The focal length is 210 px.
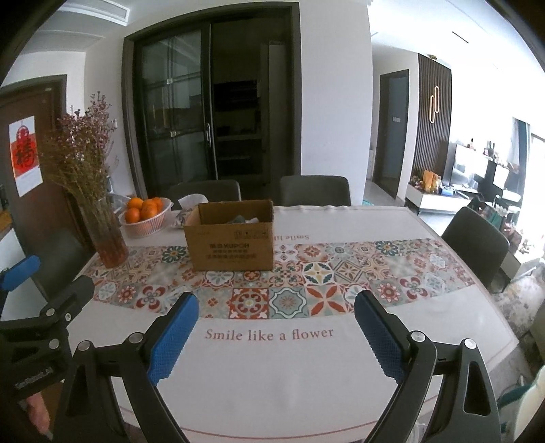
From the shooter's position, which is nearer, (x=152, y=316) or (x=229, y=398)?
(x=229, y=398)

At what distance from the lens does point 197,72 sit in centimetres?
125.2

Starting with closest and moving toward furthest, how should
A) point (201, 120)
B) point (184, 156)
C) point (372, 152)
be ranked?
point (201, 120)
point (184, 156)
point (372, 152)

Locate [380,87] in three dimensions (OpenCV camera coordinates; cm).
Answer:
(187.2, -261.7, 270.0)

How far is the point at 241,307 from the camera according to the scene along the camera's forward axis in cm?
46.9

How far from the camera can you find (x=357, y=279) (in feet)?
1.761

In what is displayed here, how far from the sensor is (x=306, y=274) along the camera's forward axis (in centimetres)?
56.2

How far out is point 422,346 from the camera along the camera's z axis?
61 mm

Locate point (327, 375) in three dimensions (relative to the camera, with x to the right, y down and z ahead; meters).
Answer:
(0.098, 0.264, 0.323)

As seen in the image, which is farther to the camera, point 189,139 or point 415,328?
point 189,139

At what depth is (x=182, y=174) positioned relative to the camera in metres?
1.753

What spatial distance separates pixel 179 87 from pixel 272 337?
1901 mm

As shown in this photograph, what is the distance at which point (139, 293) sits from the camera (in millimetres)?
485

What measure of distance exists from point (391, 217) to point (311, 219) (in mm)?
375

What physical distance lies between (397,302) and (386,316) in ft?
1.559

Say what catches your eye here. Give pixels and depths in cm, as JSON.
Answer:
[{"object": "table", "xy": [426, 238], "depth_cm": 69.5}, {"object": "cardboard box", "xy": [232, 235], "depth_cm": 50.8}]

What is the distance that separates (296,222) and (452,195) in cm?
278.4

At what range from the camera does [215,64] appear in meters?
1.299
